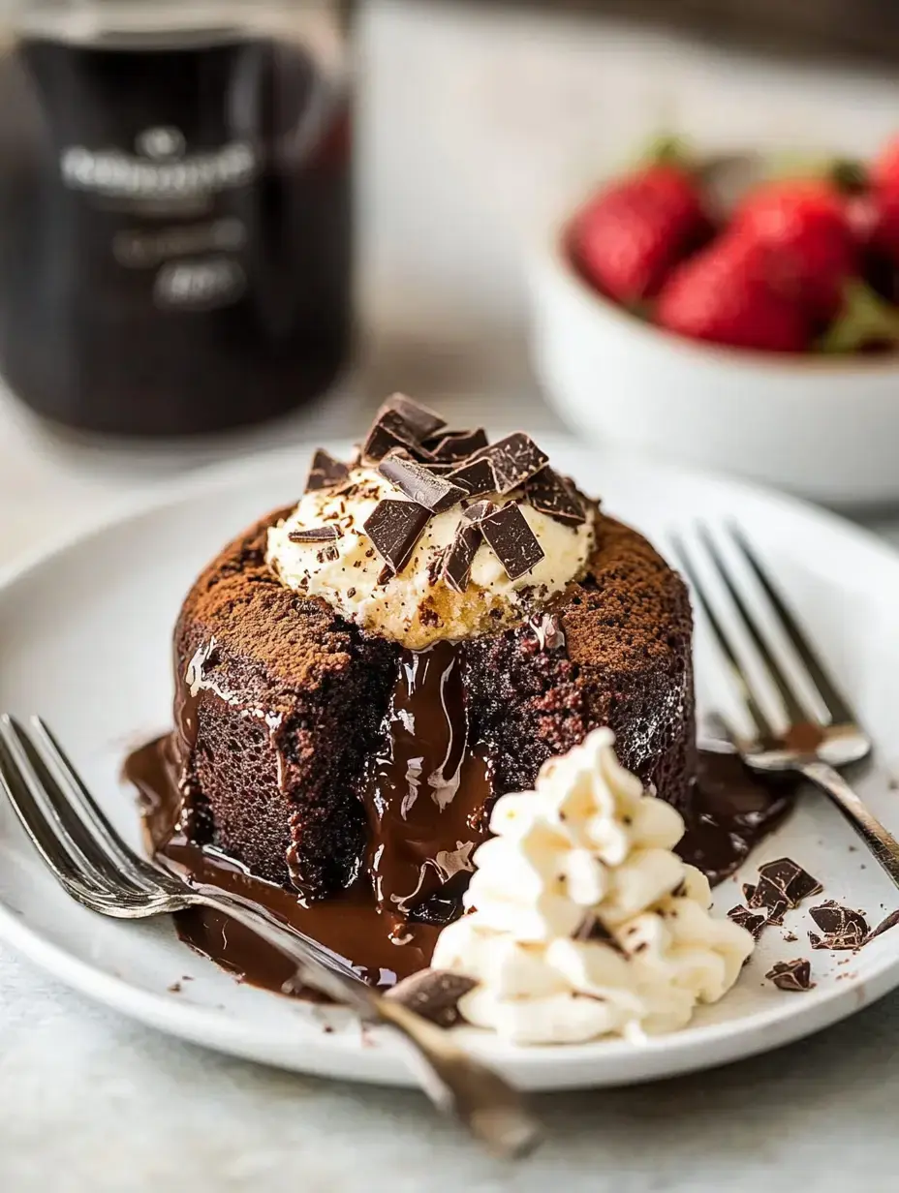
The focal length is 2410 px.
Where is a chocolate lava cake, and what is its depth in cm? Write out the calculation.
Pixel: (406, 714)
Endpoints: (181, 804), (650, 546)
Span in pixels = √((650 − 181)² + (804 − 546)²) = 535 px
Physical span ≈ 8.2 cm
Depth = focal length × physical span / span in pixels = 2410 × 8.2 / 535 = 36.9 cm
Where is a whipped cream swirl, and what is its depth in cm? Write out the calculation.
Pixel: (419, 579)
Endpoints: (268, 553), (576, 576)
Span in pixels = √((576 − 268)² + (576 − 553)²) = 309 px
Physical span ≈ 4.7 cm
Depth = focal length × physical span / span in pixels = 2410 × 4.7 / 309 = 36.7 cm
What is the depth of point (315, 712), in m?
0.364
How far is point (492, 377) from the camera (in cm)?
55.2
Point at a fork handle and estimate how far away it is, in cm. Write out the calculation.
Pixel: (418, 1033)
Endpoints: (194, 888), (538, 1143)
Span in pixels = √((538 − 194)² + (1143 − 888)²) = 428 px
Physical span ≈ 5.5 cm
Depth = focal length × physical span / span in pixels = 2410 × 5.5 / 428 = 31.0 cm
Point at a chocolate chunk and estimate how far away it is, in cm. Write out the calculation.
Pixel: (433, 995)
Endpoints: (386, 994), (473, 989)
Span in pixels = √((473 − 386)² + (994 − 989)²) = 87 px
Physical span ≈ 1.2 cm
Depth = focal length × physical span / span in pixels = 2410 × 1.2 / 87 = 33.2 cm
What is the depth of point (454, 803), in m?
0.368
